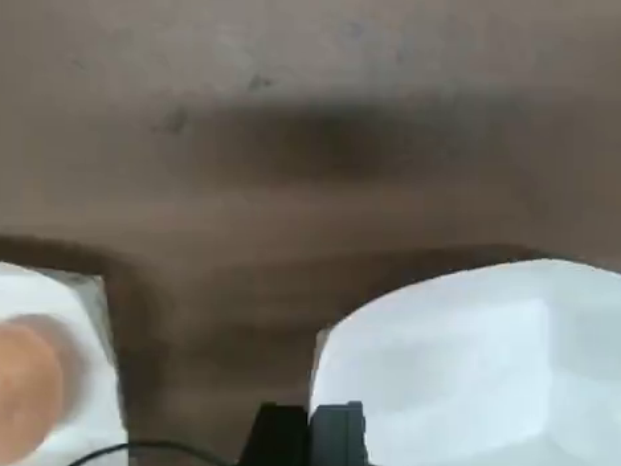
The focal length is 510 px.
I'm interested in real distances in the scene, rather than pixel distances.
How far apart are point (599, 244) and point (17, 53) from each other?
0.242 m

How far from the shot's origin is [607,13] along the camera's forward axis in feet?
0.631

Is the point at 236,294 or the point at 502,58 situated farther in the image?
the point at 236,294

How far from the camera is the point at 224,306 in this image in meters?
0.221

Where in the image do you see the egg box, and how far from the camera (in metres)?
(89, 442), 0.229 metres

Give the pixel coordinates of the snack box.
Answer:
[511, 377]

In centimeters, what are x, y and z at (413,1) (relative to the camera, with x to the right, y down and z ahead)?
(3.8, -8.4, 19.1)

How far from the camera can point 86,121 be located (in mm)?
200

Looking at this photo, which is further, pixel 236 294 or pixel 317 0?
pixel 236 294

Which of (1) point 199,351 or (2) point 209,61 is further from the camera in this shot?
(1) point 199,351

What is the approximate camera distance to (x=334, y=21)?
0.192 m

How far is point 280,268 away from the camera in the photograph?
0.216m

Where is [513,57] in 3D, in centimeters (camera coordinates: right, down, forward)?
(7.8, -6.7, 19.6)

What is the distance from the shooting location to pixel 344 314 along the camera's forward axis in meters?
0.222

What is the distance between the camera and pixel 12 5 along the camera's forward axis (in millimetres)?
189

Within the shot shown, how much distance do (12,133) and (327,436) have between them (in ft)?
0.537

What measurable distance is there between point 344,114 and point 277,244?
0.192 feet

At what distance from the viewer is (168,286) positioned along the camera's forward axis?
21.8 centimetres

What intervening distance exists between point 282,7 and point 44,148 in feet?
0.341
